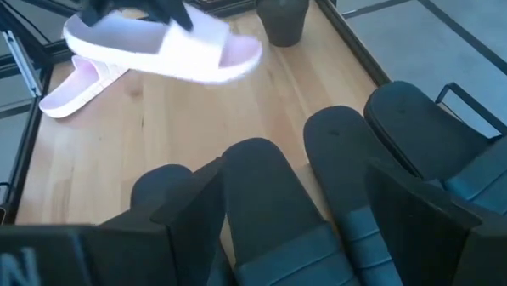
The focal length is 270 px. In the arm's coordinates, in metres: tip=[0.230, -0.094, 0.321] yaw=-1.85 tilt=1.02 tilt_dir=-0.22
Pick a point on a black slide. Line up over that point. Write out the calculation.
Black slide: at (287, 248)
Going straight down, the gripper lands at: (303, 256)
Offset right in the picture ~ -0.011 m
Offset up in the picture ~ 0.006 m
Picture right, in the arm's axes = (cos(yaw), sin(yaw)) = (cos(-1.85), sin(-1.85)) = (-0.276, -0.961)
Picture up, in the arm's axes = (-sin(yaw), cos(yaw)) = (0.961, -0.276)
Move = offset right * picture right + offset up * picture up = -0.011 * (-0.276, -0.961) + 0.006 * (0.961, -0.276) = (0.009, 0.009) m
Goal = tip + move = (0.230, -0.094) + (0.009, 0.009) = (0.239, -0.085) m
Length of the move = sqrt(0.009**2 + 0.009**2) = 0.013 m
Lined up already (within 0.02 m)? 0.013 < 0.02, so yes
